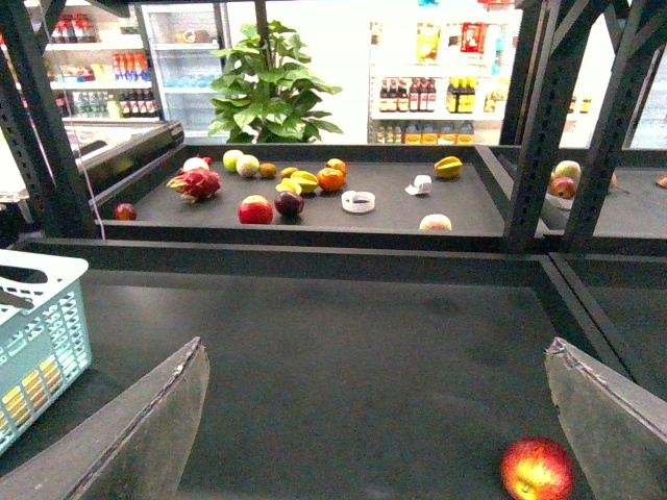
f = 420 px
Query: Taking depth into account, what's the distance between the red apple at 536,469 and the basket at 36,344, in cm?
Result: About 64.9 cm.
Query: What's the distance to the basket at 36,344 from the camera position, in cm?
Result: About 55.4 cm.
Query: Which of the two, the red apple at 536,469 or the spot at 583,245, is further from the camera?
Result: The spot at 583,245.
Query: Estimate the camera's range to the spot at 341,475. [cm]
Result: About 53.9 cm.
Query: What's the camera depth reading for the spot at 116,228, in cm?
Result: About 102.8 cm.
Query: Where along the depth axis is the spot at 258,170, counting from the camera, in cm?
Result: About 147.8 cm.
